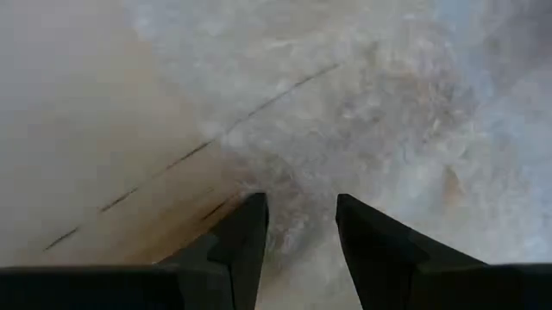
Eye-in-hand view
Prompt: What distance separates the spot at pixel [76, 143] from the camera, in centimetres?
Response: 8.2 centimetres

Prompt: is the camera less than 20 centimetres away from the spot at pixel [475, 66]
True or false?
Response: true

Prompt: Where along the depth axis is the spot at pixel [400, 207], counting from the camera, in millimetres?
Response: 127 millimetres

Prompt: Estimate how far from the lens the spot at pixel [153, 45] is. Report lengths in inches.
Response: 3.5 inches

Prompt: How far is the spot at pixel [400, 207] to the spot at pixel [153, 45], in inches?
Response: 4.7 inches

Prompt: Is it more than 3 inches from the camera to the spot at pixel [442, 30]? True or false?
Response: true

